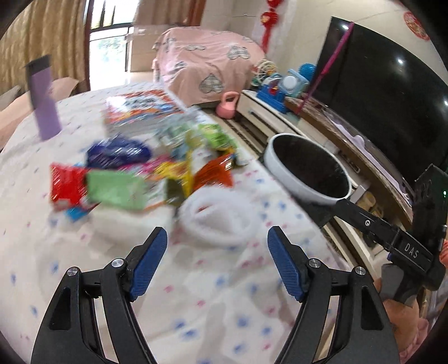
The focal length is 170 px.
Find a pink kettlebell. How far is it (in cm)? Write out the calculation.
Pixel: (228, 106)
Opposite edges: (219, 102), (236, 107)
Apparent size = √((236 − 219)² + (107 − 102)²) = 18 px
True size ≈ 15.6 cm
Depth = focal length × true size ÷ apparent size = 170 × 15.6 ÷ 18 = 147.3 cm
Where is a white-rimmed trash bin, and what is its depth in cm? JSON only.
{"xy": [308, 171], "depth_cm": 40.1}
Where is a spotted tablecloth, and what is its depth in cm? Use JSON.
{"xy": [196, 294], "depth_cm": 14.6}
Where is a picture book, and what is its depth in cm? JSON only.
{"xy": [140, 109], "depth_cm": 32.2}
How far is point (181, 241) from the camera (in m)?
0.185
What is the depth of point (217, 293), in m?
0.150
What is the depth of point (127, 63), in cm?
243.8
